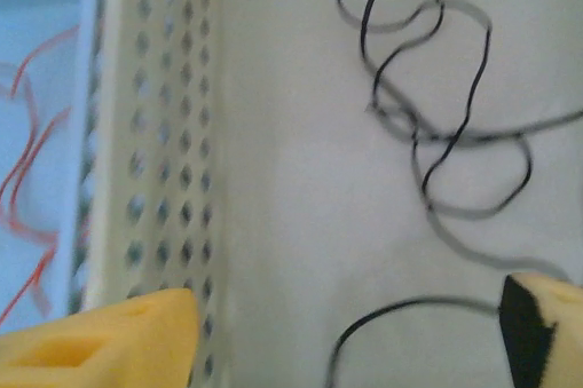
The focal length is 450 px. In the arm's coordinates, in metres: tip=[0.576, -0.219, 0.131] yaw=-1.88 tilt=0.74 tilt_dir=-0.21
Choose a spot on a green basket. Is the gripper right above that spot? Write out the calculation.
Green basket: at (164, 85)
Going straight down, the gripper lands at: (371, 280)
Offset right in the image ≈ -0.076 m
Offset up in the image ≈ 0.074 m
Image right, in the arm's axes = (cos(yaw), sin(yaw)) = (cos(-1.88), sin(-1.88)) = (-0.304, -0.953)
Image up, in the arm's axes = (-sin(yaw), cos(yaw)) = (0.953, -0.304)
Move = offset right × image right + offset up × image up = -0.076 × (-0.304, -0.953) + 0.074 × (0.953, -0.304) = (0.094, 0.050) m
Target = tip + move = (0.576, -0.219) + (0.094, 0.050) = (0.670, -0.169) m
Distance to move = √(0.094² + 0.050²) = 0.106 m
Lined up (within 0.02 m)? 0.106 ≥ 0.02, so no
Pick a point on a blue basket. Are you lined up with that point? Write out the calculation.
Blue basket: at (49, 28)
Going straight down, the gripper lands at: (371, 280)
Offset right in the image ≈ -0.176 m
Offset up in the image ≈ 0.134 m
Image right, in the arm's axes = (cos(yaw), sin(yaw)) = (cos(-1.88), sin(-1.88)) = (-0.304, -0.953)
Image up, in the arm's axes = (-sin(yaw), cos(yaw)) = (0.953, -0.304)
Move = offset right × image right + offset up × image up = -0.176 × (-0.304, -0.953) + 0.134 × (0.953, -0.304) = (0.181, 0.127) m
Target = tip + move = (0.576, -0.219) + (0.181, 0.127) = (0.757, -0.092) m
Distance to move = √(0.181² + 0.127²) = 0.221 m
Lined up (within 0.02 m)? 0.221 ≥ 0.02, so no
